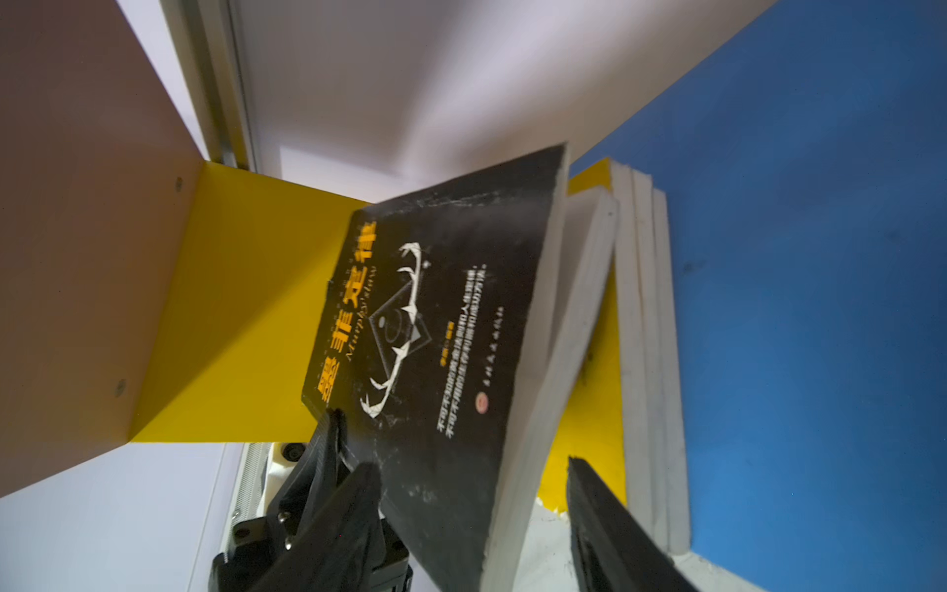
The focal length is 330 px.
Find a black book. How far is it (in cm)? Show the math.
Location: (468, 282)
Edges: (392, 524), (506, 162)
Span in pixels = sqrt((506 - 392)^2 + (524 - 162)^2) = 380 px
Physical span ≈ 14.9 cm
Depth = focal length * physical span / span in pixels = 330 * 14.9 / 380 = 12.9 cm
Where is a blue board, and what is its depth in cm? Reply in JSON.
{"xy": [790, 146], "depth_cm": 12.1}
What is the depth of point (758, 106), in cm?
13.3
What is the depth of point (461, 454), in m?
0.119
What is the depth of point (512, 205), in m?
0.126
